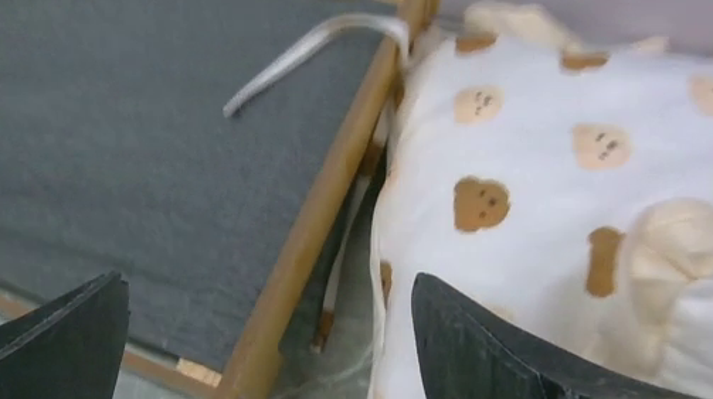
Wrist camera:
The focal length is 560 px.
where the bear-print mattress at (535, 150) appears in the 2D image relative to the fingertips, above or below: Above.
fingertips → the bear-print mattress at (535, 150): 26.0 centimetres.
